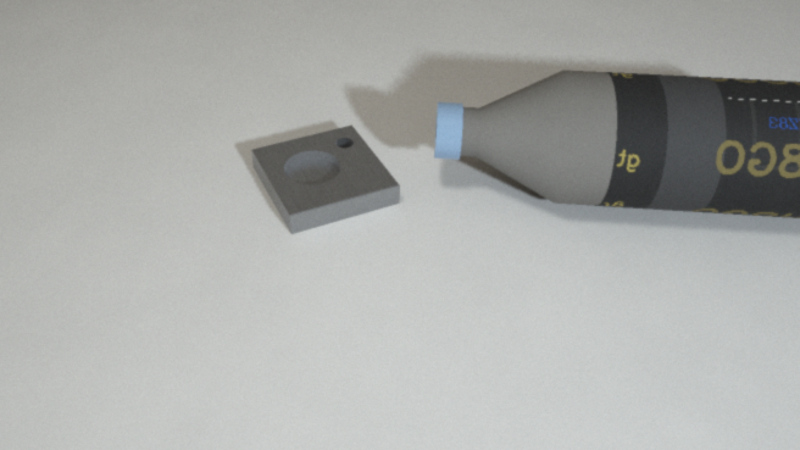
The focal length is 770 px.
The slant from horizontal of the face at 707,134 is 48 degrees.
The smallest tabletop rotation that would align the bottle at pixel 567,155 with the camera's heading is 89 degrees.
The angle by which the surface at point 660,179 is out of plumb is 3 degrees.
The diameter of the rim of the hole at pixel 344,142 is 1.0 cm.
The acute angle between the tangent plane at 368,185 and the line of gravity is 89 degrees.
